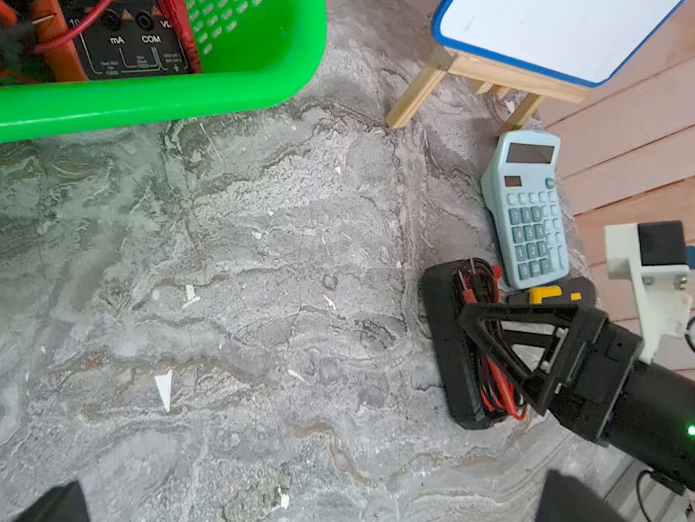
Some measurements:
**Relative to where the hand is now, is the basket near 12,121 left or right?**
Left!

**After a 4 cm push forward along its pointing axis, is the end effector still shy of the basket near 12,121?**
Yes.

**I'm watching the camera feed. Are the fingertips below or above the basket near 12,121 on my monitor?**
Below.

